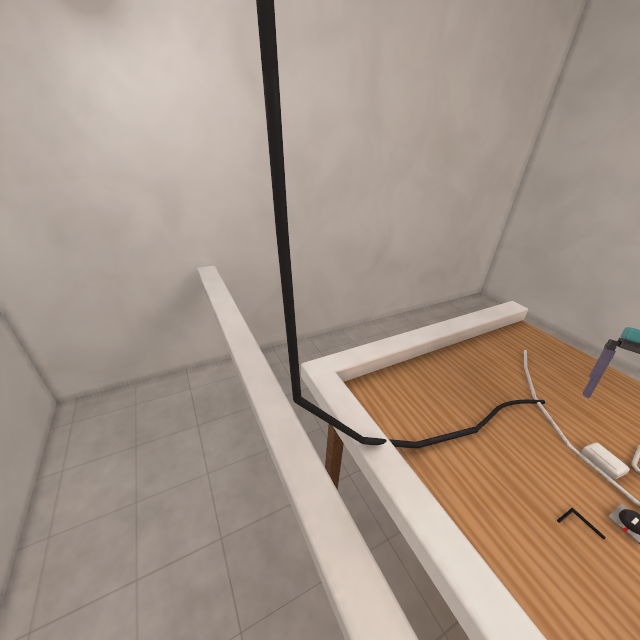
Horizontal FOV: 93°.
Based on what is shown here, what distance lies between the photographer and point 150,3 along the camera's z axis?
115.4 cm

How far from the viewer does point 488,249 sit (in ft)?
9.479

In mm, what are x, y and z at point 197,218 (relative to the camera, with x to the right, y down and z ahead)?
(-646, -535, 1601)

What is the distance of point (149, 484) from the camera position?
1.381 meters

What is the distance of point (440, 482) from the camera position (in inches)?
26.94

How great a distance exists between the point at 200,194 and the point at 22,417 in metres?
1.333

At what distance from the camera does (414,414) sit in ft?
2.772

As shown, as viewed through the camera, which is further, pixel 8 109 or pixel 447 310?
pixel 447 310

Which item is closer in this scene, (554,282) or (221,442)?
(221,442)

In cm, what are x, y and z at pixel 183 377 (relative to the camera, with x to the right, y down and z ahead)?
(-88.3, 37.2, 196.2)

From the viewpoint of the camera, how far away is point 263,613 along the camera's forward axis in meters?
1.034

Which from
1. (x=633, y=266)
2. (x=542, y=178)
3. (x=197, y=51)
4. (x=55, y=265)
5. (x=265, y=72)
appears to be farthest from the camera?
(x=542, y=178)

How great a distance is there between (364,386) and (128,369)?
159.3 cm

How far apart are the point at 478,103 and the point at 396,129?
68.0 centimetres

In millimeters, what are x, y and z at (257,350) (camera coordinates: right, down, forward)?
(-224, 109, 1086)

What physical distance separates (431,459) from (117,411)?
1.732 m

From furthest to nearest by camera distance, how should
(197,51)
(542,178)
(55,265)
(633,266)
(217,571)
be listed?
1. (542,178)
2. (633,266)
3. (55,265)
4. (197,51)
5. (217,571)

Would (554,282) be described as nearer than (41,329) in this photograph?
No

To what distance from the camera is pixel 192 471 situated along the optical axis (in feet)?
4.726

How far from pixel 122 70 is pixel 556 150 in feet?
9.405

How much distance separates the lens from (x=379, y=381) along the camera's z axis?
95.0 centimetres

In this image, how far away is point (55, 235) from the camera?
1369mm

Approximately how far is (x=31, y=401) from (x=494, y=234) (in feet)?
11.566
